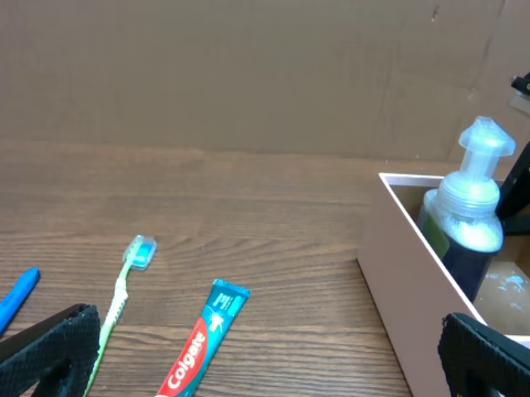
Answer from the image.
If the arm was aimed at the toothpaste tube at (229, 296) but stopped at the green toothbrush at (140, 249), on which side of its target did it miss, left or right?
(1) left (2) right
1
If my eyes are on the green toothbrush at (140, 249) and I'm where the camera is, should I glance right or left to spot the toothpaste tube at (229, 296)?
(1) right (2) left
1
